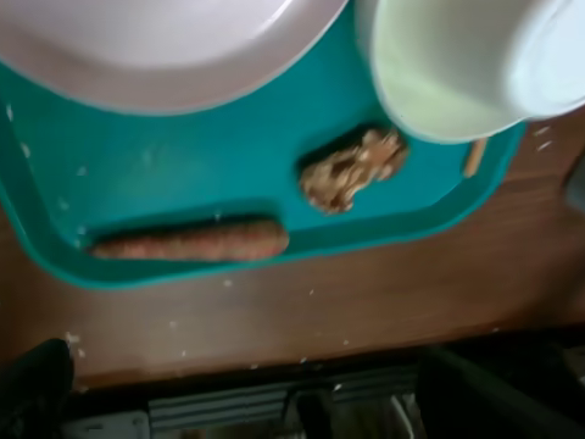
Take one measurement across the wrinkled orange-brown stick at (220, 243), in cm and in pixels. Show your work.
Actual size ≈ 11.7 cm
Opposite edges: (97, 256), (288, 236)
Apparent size = √((288 - 97)² + (256 - 236)²) = 192 px
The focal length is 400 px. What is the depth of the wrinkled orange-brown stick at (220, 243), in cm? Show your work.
Distance = focal length · actual size / apparent size = 400 · 11.7 / 192 = 24.4 cm
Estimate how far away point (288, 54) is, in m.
0.18
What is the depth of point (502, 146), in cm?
24.7
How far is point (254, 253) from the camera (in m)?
0.24
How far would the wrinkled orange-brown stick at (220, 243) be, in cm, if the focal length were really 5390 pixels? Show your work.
Distance = focal length · actual size / apparent size = 5390 · 11.7 / 192 = 328.5 cm
